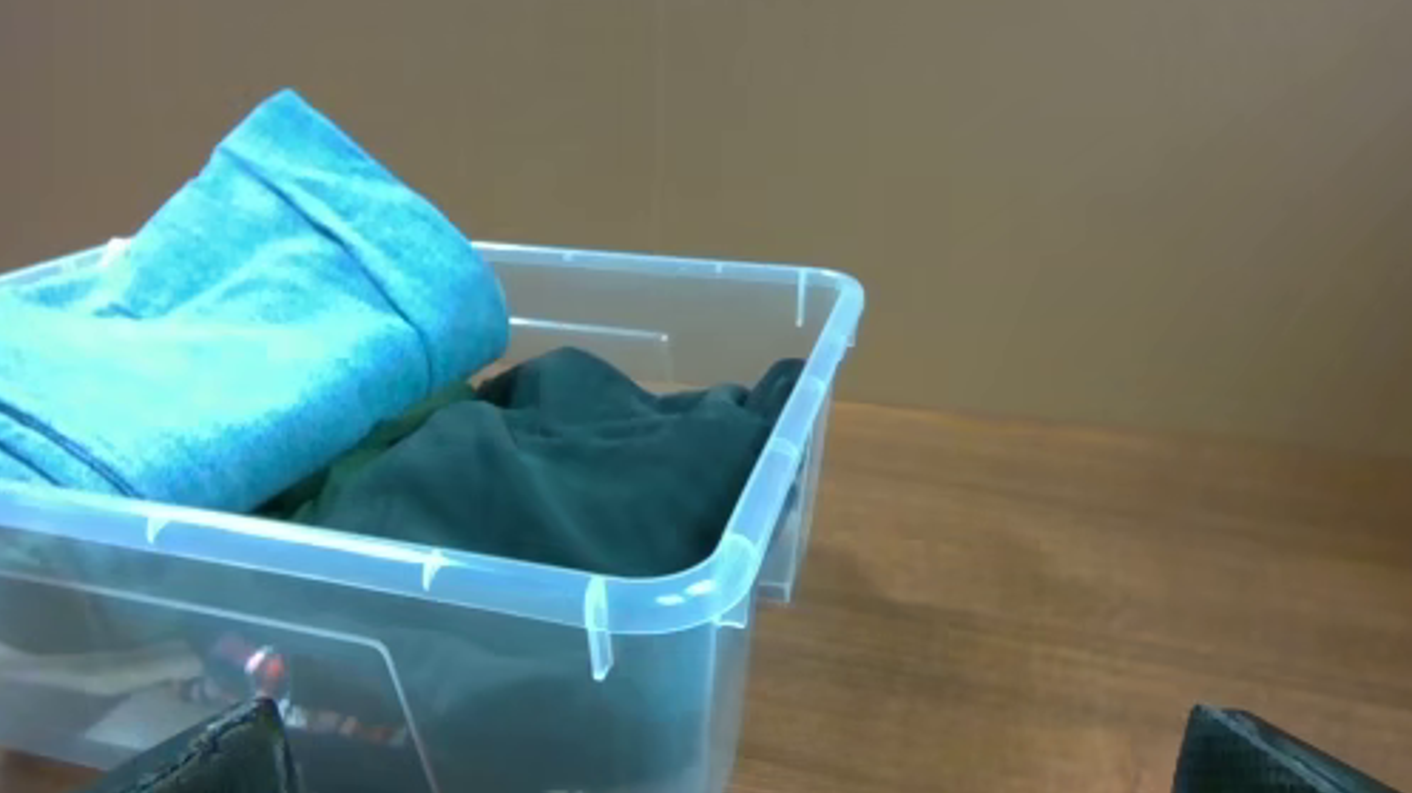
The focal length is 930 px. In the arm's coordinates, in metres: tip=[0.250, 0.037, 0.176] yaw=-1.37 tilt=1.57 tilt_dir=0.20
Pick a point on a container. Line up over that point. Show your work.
Container: pixel (524, 746)
Spot straight below the gripper: below the image
Gap right in the image ≈ -0.062 m
Gap up in the image ≈ 0.118 m
Image right, in the arm's axes = (cos(yaw), sin(yaw)) = (cos(-1.37), sin(-1.37)) = (0.199, -0.980)
Image up, in the arm's axes = (-sin(yaw), cos(yaw)) = (0.980, 0.199)
Move = gap right × image right + gap up × image up = -0.062 × (0.199, -0.980) + 0.118 × (0.980, 0.199) = (0.103, 0.084) m
Goal = tip + move = (0.250, 0.037) + (0.103, 0.084) = (0.353, 0.121) m
Length of the move = √(0.103² + 0.084²) = 0.133 m
Lined up before the move (within 0.02 m)? 0.133 ≥ 0.02, so no
